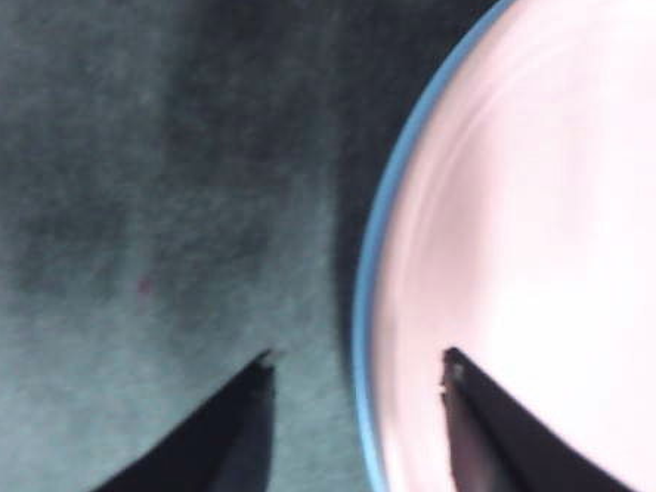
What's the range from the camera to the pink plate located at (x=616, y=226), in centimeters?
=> 18.4
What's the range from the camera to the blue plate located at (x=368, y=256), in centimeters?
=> 14.2
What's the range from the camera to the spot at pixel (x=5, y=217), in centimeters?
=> 13.7
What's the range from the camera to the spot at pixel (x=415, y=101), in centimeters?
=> 16.8
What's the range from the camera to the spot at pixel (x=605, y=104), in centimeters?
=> 17.8
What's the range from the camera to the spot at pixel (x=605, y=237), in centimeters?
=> 18.2
